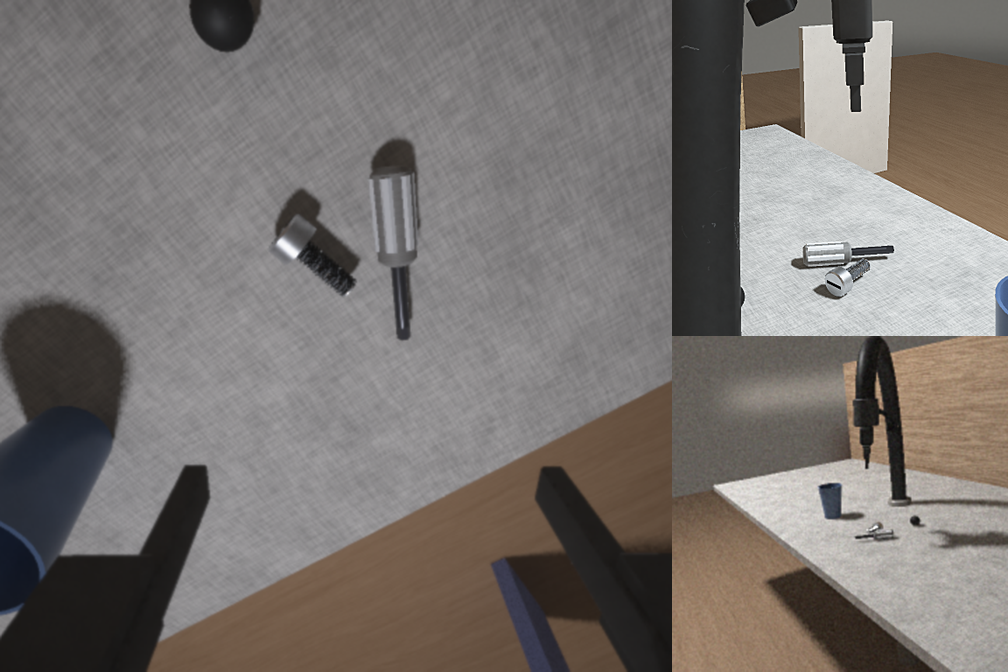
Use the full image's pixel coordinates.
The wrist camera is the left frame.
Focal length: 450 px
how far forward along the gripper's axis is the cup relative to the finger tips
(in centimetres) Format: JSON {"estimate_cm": 11.9}
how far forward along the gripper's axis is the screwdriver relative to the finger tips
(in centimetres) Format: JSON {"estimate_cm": 18.7}
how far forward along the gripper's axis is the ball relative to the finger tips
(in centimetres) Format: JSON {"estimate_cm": 17.6}
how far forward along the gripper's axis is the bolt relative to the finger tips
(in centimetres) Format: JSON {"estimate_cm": 19.2}
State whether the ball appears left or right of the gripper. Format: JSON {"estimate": "left"}
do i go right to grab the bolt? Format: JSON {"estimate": false}
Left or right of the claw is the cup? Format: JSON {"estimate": "left"}
